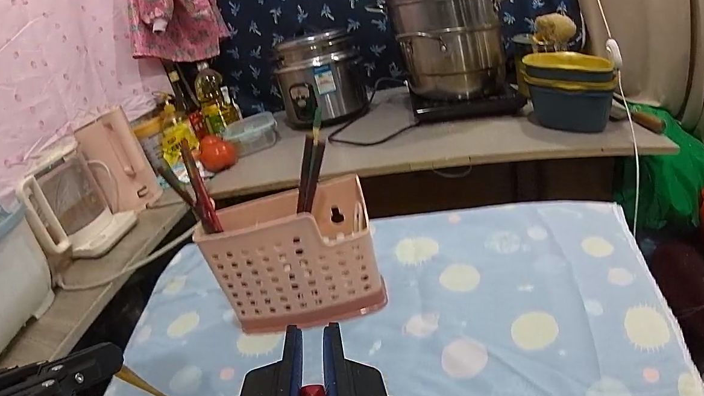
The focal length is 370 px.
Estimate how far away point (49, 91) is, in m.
0.756
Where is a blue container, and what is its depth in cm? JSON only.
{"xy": [568, 111], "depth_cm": 59.8}
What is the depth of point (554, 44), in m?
0.712
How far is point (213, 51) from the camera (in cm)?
112.3
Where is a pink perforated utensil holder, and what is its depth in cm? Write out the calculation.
Position in the image: (282, 268)
Edge pixels: (217, 280), (372, 241)
Apparent span = √((372 - 217)² + (280 - 241)²) = 160 px
Real span ≈ 18.1 cm
Distance from the camera = focal length × real span / apparent span = 370 × 18.1 / 160 = 41.9 cm
